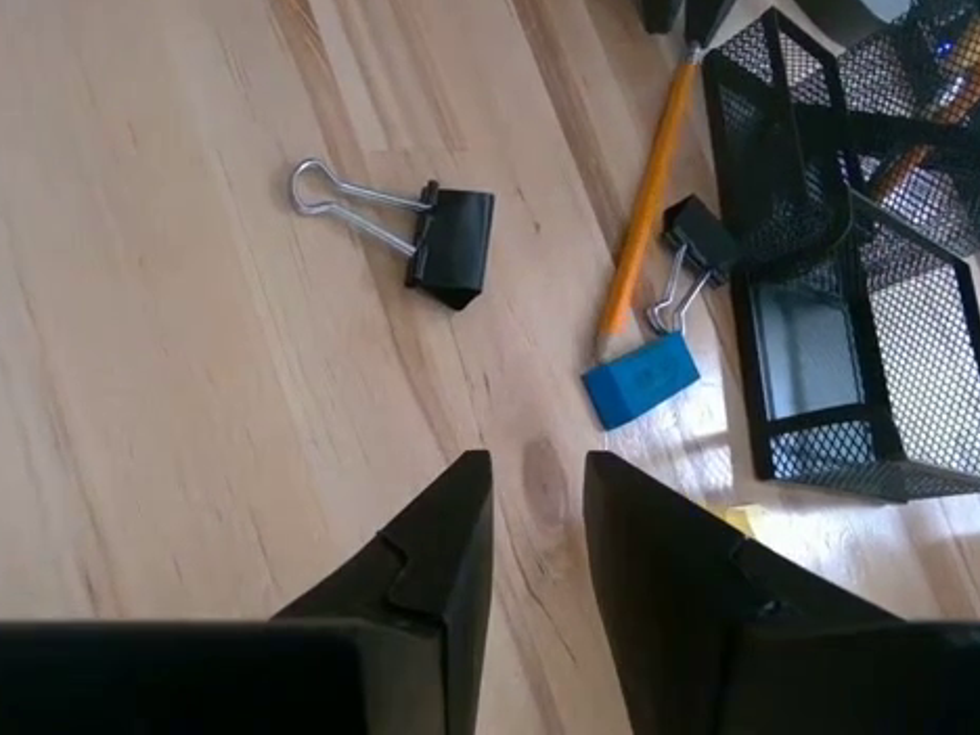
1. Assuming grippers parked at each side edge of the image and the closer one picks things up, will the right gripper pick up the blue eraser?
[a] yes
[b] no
a
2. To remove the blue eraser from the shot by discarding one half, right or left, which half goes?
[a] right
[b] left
a
